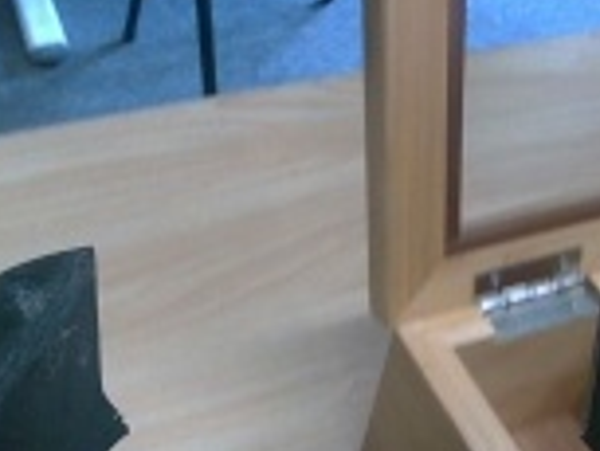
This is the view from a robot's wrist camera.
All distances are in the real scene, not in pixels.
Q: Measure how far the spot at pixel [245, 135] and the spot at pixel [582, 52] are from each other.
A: 193 mm
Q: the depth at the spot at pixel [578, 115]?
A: 262 mm
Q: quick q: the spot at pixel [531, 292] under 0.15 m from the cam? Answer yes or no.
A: no
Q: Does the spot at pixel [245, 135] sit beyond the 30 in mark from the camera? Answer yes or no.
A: no
